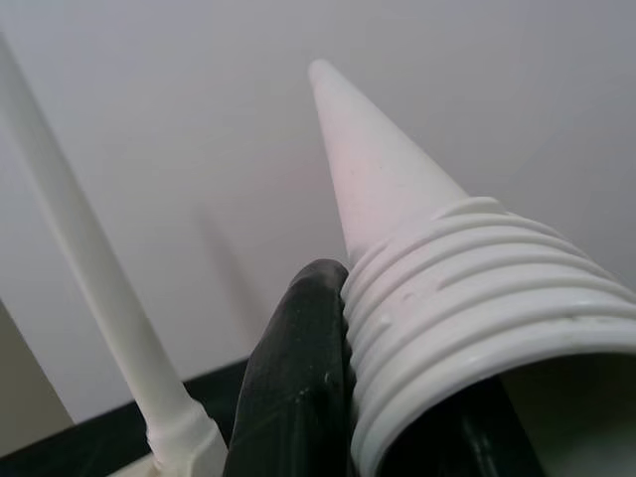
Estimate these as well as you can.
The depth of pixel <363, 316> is 6.3 centimeters.
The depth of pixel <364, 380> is 6.3 centimeters.
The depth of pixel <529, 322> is 6.0 centimeters.
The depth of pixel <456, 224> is 6.2 centimeters.
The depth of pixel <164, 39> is 39.1 centimeters.
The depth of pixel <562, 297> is 6.3 centimeters.
